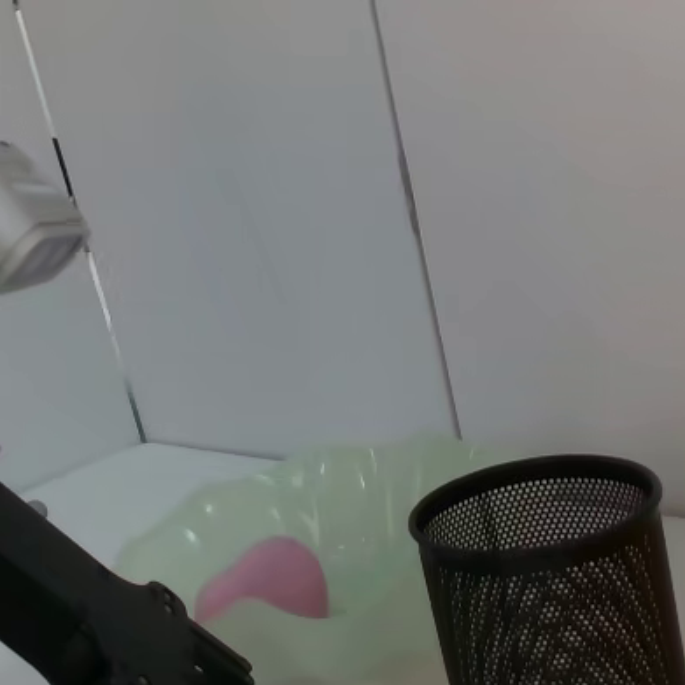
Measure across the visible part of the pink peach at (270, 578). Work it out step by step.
Physical size ~ 5.5 cm
Endpoints: (209, 581), (323, 576)
Size in the image = sqrt((323 - 209)**2 + (581 - 576)**2) = 114 px
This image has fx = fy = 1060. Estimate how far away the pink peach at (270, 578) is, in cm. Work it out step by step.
Depth = focal length * physical size / size in the image = 1060 * 5.5 / 114 = 51.1 cm
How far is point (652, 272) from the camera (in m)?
0.530
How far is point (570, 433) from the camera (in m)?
0.608
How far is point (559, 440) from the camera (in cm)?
61.6
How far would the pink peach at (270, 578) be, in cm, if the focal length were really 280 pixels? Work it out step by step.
Depth = focal length * physical size / size in the image = 280 * 5.5 / 114 = 13.5 cm
